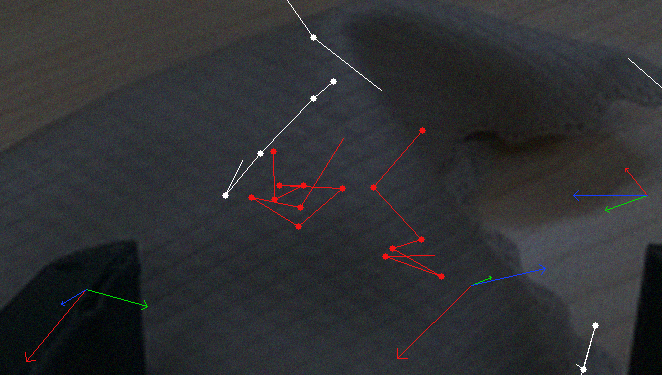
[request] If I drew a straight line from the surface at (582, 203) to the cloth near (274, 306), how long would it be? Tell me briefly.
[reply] roughly 7.1 cm
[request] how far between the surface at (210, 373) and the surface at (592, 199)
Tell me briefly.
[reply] I get 8.6 cm.
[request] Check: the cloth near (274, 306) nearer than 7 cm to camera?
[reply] No
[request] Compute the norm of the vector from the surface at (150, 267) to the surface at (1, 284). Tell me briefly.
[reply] About 2.2 cm apart.
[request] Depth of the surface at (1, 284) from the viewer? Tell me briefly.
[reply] 10.9 cm, roughly.
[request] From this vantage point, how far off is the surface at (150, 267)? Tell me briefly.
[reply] 10.9 cm.
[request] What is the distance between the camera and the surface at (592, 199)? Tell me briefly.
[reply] It's about 15.0 cm away.
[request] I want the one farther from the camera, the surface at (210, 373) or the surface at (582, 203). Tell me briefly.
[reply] The surface at (582, 203) lies farther out.
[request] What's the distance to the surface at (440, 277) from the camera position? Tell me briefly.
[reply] 11.1 cm or so.
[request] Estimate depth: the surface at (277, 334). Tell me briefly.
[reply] About 10.8 cm.
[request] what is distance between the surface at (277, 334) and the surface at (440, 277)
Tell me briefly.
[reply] approx 2.5 cm
